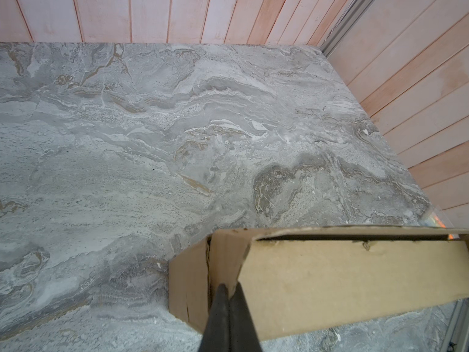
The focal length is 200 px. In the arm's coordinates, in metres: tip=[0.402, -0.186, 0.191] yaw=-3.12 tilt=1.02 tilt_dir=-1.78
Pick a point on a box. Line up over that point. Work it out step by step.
Box: pixel (320, 277)
Where the gripper would land: (201, 297)
Error right in the image ~ 0.072 m
Error up in the image ~ 0.010 m
Image right, in the arm's axes = (cos(yaw), sin(yaw)) = (cos(-3.12), sin(-3.12)) = (-1.000, -0.022)
Image up, in the arm's axes = (-sin(yaw), cos(yaw)) = (0.022, -1.000)
Move = error right * image right + error up * image up = 0.072 * (-1.000, -0.022) + 0.010 * (0.022, -1.000) = (-0.072, -0.012) m
Target = tip + move = (0.402, -0.186) + (-0.072, -0.012) = (0.330, -0.198) m
Length of the move = sqrt((-0.072)**2 + (-0.012)**2) = 0.073 m
Lined up already (within 0.02 m)? 0.073 >= 0.02, so no
